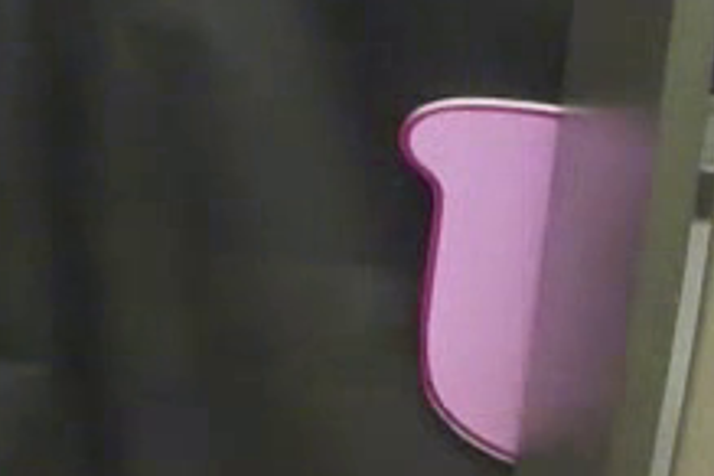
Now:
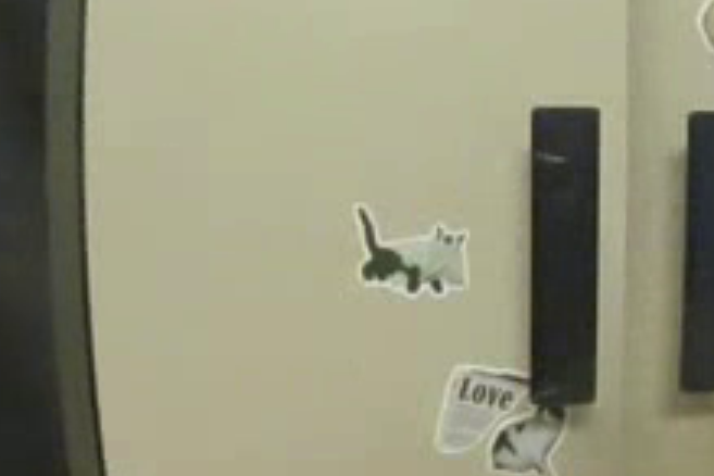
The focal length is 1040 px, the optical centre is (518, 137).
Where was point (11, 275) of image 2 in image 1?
[317, 296]
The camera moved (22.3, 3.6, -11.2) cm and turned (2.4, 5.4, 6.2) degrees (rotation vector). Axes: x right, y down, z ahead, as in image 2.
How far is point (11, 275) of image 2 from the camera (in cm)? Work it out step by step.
Same point in image 1: (317, 296)
Lens distortion: too large to triangulate
Depth ≈ 74.1 cm
